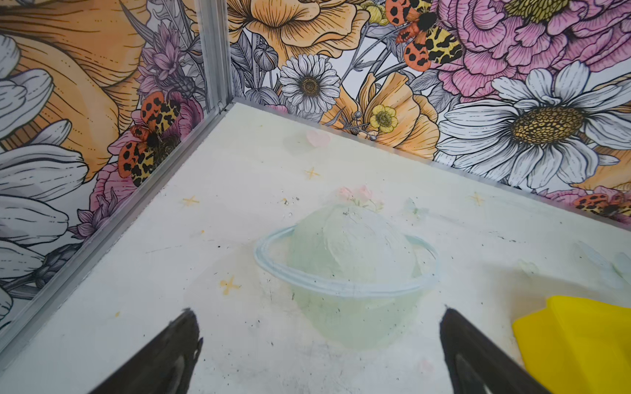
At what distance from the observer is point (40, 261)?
0.303m

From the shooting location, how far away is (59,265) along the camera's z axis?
1.074 ft

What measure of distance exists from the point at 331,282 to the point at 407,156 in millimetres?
344

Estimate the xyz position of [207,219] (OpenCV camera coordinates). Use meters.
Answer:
(-0.153, 0.029, 0.355)

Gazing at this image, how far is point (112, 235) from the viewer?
35.1 cm

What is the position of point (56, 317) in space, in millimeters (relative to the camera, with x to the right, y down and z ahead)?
(-262, 114, 262)

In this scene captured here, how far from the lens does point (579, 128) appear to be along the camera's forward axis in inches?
16.80

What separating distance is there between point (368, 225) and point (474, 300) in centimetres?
17.6

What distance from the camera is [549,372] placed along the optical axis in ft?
0.906

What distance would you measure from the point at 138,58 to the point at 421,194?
0.490 m

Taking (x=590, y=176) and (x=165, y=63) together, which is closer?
(x=165, y=63)

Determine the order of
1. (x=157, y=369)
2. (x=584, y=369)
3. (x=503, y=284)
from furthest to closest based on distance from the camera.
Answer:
(x=503, y=284) → (x=584, y=369) → (x=157, y=369)

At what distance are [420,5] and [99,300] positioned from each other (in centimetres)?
55.7

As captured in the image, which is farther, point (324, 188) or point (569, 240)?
point (569, 240)

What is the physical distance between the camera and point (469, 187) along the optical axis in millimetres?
495

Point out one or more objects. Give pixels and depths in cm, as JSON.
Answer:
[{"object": "bin", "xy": [595, 346], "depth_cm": 33.1}, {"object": "planet", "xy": [343, 263], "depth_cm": 35.1}]

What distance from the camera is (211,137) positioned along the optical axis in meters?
0.452

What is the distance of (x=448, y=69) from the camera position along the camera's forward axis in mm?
416
